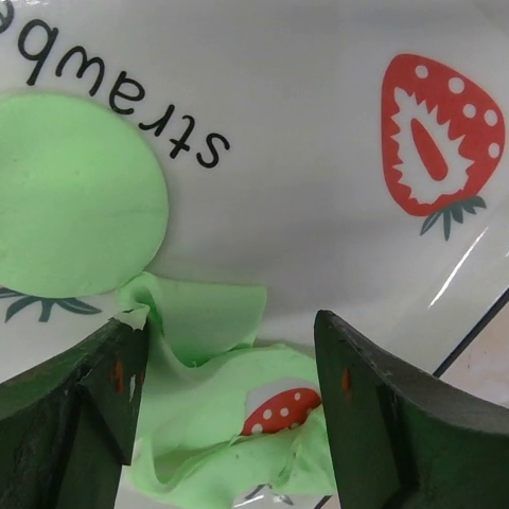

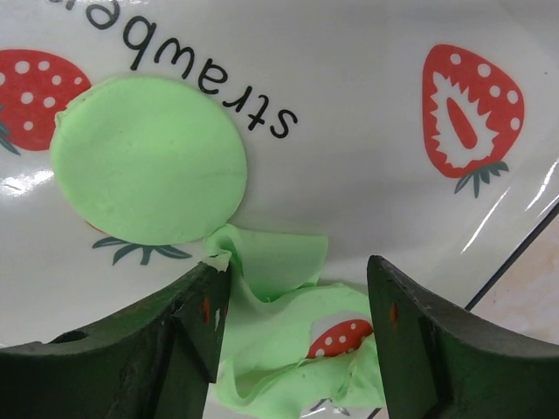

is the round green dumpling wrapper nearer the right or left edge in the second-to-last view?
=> Left
